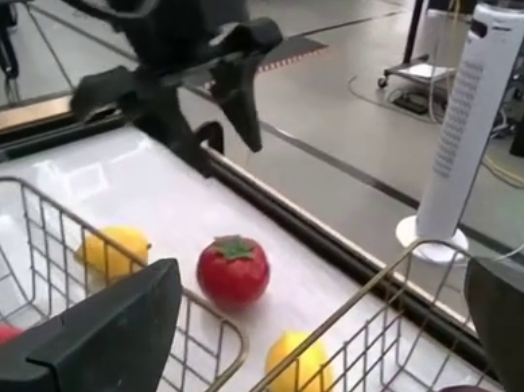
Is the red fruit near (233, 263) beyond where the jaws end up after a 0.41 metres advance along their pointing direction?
no

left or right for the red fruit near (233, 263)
left

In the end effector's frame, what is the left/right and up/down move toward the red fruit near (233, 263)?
0.056 metres left, then 0.134 metres down

